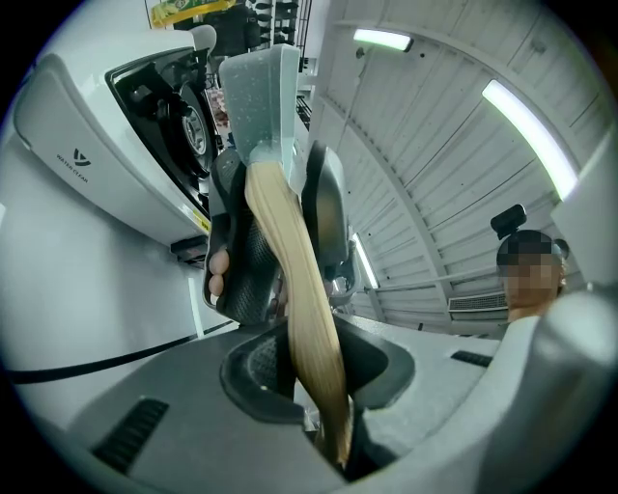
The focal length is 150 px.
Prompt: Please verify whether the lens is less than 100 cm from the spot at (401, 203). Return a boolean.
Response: false

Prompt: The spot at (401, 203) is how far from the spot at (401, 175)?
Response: 43.3 cm

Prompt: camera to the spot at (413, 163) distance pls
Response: 152.0 cm

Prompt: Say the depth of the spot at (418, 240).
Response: 167.4 cm

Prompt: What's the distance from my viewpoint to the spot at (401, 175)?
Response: 178.6 cm

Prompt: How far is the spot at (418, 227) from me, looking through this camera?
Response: 164.3 cm

